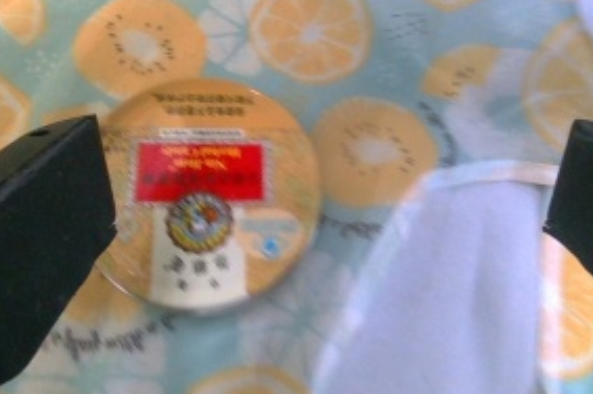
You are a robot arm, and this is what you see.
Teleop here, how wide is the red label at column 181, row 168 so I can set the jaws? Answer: roughly 1.4 centimetres
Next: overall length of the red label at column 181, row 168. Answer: About 3.6 centimetres, I think.
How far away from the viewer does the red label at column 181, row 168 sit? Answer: That's 13.2 centimetres.
